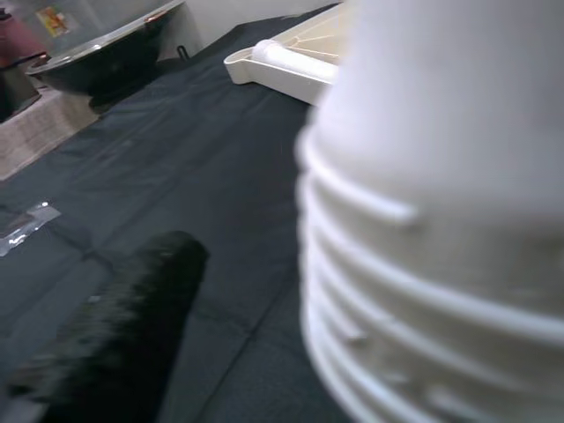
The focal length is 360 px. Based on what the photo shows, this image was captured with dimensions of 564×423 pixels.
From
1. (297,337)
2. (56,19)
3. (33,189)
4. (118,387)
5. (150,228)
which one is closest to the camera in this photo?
(118,387)

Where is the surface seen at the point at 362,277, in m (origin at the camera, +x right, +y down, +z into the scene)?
(0.023, 0.019, 0.102)

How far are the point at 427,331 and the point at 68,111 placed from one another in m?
1.218

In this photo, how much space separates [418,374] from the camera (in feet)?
0.296

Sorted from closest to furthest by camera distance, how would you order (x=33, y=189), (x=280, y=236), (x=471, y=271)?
(x=471, y=271) → (x=280, y=236) → (x=33, y=189)

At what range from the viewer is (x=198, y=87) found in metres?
0.599

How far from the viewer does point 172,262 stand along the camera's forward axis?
8.8cm

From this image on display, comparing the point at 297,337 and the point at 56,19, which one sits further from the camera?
the point at 56,19

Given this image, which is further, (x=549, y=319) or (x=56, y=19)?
(x=56, y=19)

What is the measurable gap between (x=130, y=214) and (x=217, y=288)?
0.530ft

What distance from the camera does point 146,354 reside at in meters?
0.071

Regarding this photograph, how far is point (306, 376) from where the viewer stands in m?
0.169

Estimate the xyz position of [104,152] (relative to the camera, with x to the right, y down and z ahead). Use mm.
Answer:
(-257, -84, 511)

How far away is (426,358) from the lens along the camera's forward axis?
89mm

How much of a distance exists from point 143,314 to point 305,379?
118 millimetres

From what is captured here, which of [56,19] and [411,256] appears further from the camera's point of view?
[56,19]

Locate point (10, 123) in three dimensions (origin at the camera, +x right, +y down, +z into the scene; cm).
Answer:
(-73.5, -23.4, 95.6)

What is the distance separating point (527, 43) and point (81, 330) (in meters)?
0.110

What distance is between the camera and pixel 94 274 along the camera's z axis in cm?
28.8

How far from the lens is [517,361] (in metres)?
0.085

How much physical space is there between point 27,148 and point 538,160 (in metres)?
1.207

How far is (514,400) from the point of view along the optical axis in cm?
9.4

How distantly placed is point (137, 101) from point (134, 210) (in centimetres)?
39.1
